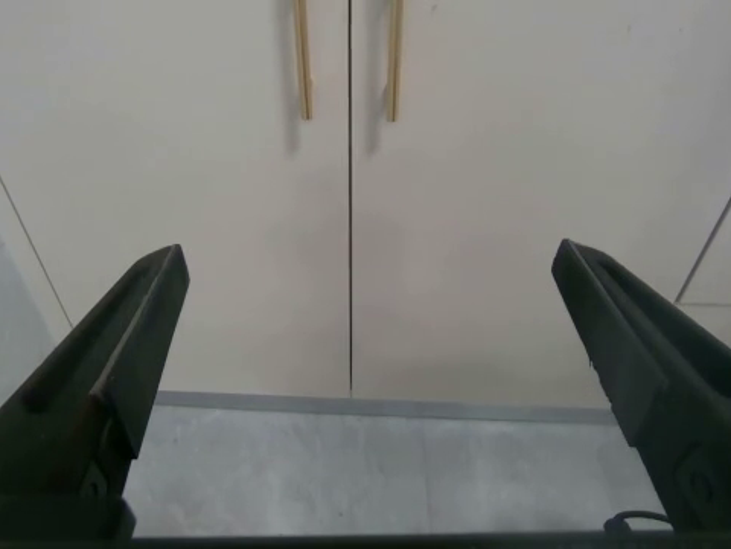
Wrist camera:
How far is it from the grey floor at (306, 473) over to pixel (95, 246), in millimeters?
Somewhere around 454 millimeters.

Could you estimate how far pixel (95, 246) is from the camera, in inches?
About 23 inches.

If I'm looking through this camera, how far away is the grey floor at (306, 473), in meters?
Roughly 0.76 meters.

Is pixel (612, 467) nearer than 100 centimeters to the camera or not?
Yes.

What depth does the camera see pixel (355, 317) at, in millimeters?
About 649 millimeters from the camera.

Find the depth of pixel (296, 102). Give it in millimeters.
Close to 478 millimeters.

